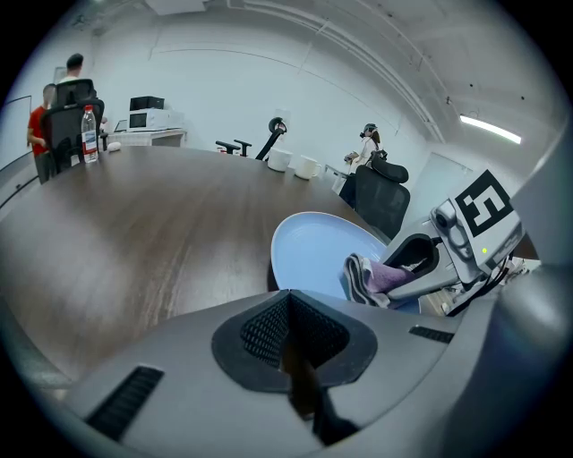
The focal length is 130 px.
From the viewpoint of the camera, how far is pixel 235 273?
0.151 m

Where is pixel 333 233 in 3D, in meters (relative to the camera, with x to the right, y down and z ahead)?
(0.092, 0.015, 0.262)

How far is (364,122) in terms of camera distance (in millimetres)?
2230

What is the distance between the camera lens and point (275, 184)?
428mm

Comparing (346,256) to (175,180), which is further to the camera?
(175,180)

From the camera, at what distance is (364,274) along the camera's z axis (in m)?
0.148

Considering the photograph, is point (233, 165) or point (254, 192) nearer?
point (254, 192)

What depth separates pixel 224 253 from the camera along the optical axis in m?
0.167

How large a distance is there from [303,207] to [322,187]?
0.307 meters

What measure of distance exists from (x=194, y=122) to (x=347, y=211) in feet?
9.467

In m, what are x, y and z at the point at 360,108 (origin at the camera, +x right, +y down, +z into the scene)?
(1.510, -2.444, 2.069)

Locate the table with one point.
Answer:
(134, 233)

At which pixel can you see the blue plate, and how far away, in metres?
[313,247], 0.216 metres

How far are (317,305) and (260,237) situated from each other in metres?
0.150

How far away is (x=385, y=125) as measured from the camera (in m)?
2.311

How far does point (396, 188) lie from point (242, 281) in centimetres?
110.5

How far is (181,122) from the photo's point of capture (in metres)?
1.640

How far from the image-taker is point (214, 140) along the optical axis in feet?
6.655

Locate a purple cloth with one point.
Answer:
(365, 279)

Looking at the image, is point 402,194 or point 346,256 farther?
point 402,194
